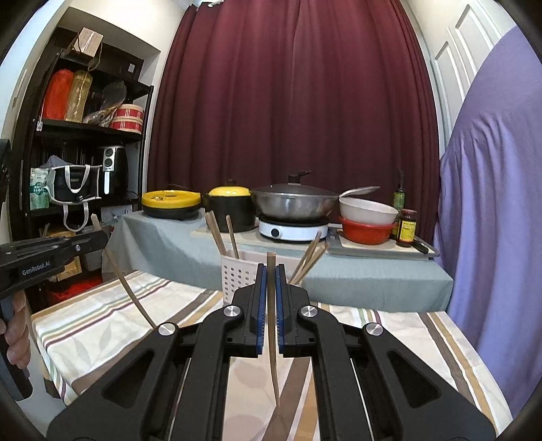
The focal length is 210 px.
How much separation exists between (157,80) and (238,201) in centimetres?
118.1

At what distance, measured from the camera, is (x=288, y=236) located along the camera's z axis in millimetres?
654

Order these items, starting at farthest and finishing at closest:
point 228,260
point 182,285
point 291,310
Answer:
point 182,285 > point 228,260 > point 291,310

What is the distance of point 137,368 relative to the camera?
4.3 cm

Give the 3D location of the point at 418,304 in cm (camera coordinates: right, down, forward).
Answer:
(44.3, 25.7, 47.7)

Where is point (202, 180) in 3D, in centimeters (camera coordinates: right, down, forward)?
(-41.4, -23.0, 120.2)

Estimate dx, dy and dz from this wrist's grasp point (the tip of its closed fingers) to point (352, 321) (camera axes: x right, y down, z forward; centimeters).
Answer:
(19.5, 21.0, 30.3)

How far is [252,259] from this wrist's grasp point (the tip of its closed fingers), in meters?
0.366

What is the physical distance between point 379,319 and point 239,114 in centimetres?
118.1

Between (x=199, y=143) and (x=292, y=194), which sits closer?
(x=292, y=194)

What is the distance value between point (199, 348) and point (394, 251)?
0.683 m

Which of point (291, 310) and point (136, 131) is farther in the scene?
point (136, 131)

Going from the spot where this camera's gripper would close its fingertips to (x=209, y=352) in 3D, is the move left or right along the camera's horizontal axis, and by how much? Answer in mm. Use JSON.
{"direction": "left", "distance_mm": 20}

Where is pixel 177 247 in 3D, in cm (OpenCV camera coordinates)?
(-33.7, 10.2, 69.6)

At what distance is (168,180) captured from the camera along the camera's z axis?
4.119 feet

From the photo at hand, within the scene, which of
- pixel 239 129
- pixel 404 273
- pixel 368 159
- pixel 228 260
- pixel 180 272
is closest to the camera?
pixel 228 260

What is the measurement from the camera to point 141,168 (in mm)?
1081

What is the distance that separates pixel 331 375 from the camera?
0.044 meters

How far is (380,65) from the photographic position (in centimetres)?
82.6

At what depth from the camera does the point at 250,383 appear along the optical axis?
10.12 inches

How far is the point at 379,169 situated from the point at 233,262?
889 millimetres

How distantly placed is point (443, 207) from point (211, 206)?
0.992m

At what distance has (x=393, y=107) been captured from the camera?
85.9 cm

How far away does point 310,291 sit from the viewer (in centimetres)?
56.5

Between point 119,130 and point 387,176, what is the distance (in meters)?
1.477

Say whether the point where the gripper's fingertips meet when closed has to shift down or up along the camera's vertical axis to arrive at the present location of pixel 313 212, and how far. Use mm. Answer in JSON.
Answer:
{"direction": "up", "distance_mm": 58}

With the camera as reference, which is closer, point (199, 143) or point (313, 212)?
point (313, 212)
